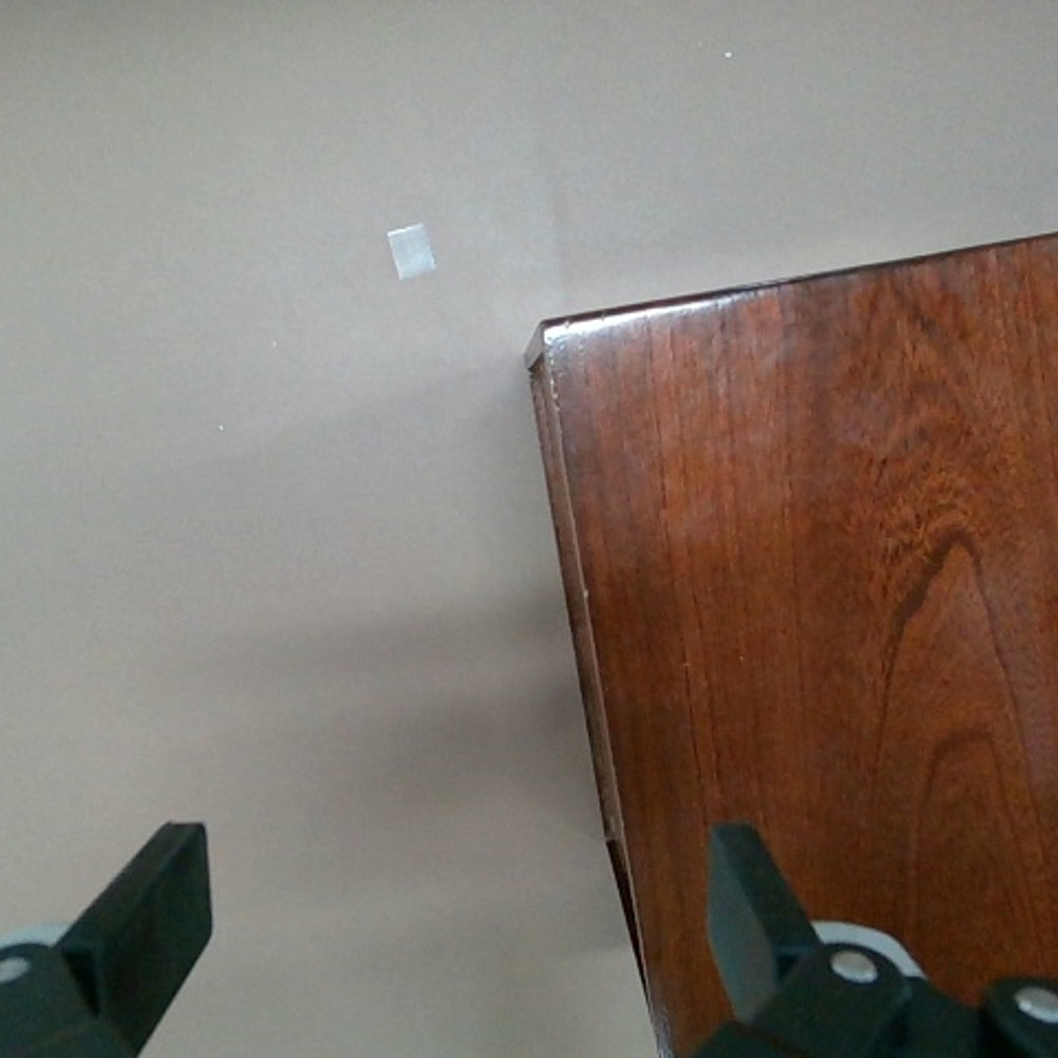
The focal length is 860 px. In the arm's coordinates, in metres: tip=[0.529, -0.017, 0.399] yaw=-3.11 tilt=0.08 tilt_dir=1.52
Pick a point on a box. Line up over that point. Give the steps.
Box: pixel (889, 620)
Spot straight below the gripper: (485, 527)
Error right in the image ≈ 0.176 m
Error up in the image ≈ -0.011 m
Image right, in the arm's axes = (cos(yaw), sin(yaw)) = (cos(-3.11), sin(-3.11)) = (-1.000, -0.032)
Image up, in the arm's axes = (-sin(yaw), cos(yaw)) = (0.032, -1.000)
Move = error right × image right + error up × image up = 0.176 × (-1.000, -0.032) + (-0.011) × (0.032, -1.000) = (-0.176, 0.005) m
Target = tip + move = (0.529, -0.017) + (-0.176, 0.005) = (0.353, -0.012) m
Distance to move = √((-0.176)² + 0.005²) = 0.176 m
Lined up before the move (within 0.02 m)? 0.176 ≥ 0.02, so no
